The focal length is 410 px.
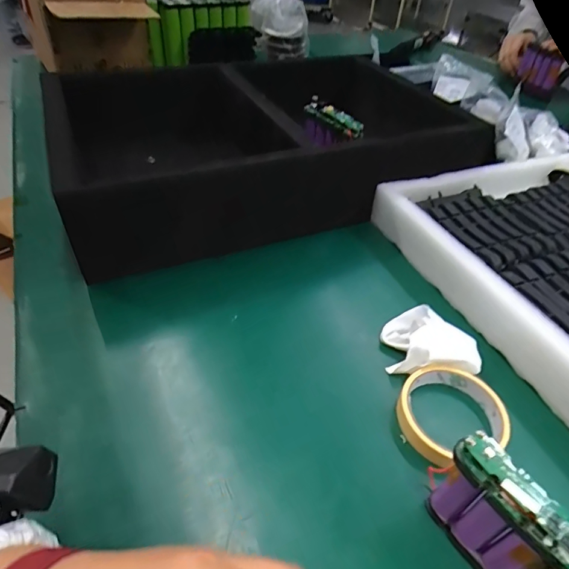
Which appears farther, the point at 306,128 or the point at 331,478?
the point at 306,128

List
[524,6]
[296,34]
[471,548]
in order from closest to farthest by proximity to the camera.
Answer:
[471,548] < [296,34] < [524,6]

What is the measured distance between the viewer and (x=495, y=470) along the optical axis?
0.238 metres

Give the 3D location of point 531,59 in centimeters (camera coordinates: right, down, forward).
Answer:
(59.0, -53.7, 98.3)

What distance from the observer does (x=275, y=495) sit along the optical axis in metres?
0.308

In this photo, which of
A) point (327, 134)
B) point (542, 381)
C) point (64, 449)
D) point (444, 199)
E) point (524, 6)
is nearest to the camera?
point (64, 449)

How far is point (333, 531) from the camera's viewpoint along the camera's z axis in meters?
0.292

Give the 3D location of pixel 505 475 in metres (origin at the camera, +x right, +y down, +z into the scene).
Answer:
(0.127, 0.110, 0.236)

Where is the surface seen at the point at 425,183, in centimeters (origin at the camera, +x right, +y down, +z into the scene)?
(19.3, -13.8, 56.4)

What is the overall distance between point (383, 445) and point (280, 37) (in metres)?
0.993

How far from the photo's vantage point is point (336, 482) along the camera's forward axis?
1.041 feet

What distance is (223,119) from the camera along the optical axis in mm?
698

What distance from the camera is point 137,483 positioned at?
0.306m

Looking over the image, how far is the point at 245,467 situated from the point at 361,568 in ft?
0.348

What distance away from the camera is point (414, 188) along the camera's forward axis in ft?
1.820

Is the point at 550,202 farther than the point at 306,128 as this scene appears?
No

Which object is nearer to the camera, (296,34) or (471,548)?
(471,548)

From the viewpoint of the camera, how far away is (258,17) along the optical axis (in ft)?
3.472

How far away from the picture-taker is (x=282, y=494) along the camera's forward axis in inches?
12.18

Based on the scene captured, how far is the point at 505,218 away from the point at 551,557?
0.405 meters

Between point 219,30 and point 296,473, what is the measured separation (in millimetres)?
1016

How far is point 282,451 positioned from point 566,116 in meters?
1.106

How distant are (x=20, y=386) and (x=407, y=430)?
33.4cm
